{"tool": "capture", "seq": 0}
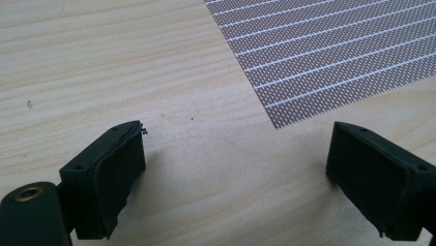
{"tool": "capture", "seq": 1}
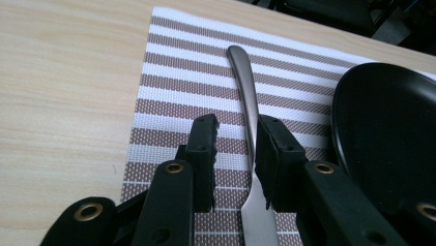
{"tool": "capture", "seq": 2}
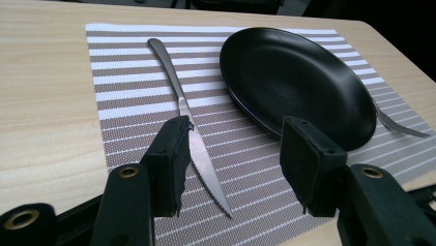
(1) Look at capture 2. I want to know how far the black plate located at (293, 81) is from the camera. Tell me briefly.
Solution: That's 12.1 in.
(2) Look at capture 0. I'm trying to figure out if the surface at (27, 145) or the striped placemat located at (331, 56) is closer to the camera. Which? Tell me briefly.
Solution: The surface at (27, 145) sits closer.
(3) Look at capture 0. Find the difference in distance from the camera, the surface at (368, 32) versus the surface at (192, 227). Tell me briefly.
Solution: It's 2.0 in farther away.
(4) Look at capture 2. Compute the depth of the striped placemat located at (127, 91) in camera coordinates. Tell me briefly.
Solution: It's about 9.3 in away.
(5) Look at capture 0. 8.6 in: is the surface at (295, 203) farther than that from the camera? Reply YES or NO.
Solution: NO
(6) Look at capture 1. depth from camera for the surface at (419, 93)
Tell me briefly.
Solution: The camera is 8.6 in from the surface at (419, 93).
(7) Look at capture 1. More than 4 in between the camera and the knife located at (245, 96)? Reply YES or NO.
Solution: YES
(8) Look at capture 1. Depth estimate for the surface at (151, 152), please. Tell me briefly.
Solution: Roughly 5.4 in from the viewpoint.
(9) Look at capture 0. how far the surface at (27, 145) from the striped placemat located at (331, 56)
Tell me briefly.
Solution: It's about 6.5 in.
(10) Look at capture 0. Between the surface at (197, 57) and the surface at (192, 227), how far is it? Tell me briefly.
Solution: Best guess: 3.5 in.
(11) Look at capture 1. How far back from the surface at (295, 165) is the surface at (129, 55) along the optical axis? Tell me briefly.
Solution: Roughly 3.7 in farther from the camera.
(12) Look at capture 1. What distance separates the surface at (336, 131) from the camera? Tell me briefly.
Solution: It's about 5.9 in away.
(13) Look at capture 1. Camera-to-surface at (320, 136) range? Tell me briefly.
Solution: About 7.1 in from the camera.
